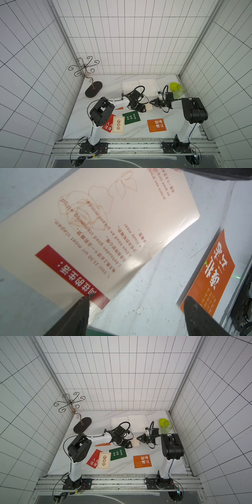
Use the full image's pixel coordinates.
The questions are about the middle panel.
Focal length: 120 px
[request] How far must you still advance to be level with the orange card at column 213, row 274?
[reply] 86 mm.
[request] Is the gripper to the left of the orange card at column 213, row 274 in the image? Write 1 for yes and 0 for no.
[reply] 1
